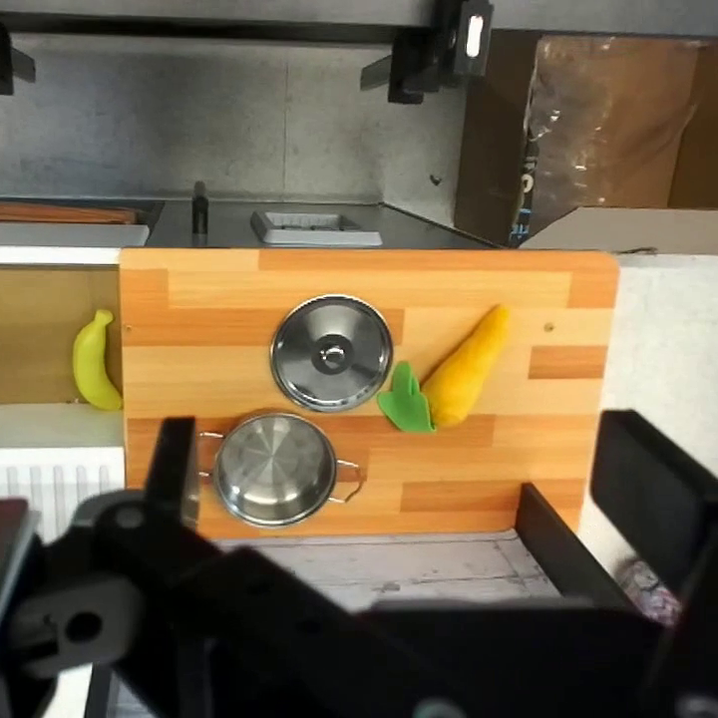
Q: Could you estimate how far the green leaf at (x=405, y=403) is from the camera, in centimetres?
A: 59.1 centimetres
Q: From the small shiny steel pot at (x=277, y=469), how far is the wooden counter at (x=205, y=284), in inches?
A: 6.5 inches
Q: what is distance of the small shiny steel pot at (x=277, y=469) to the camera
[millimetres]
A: 607 millimetres
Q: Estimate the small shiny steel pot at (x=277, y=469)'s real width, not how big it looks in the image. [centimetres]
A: 10.1 centimetres
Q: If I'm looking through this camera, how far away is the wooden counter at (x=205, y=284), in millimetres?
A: 562 millimetres
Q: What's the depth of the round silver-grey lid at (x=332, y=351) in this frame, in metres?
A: 0.583 metres
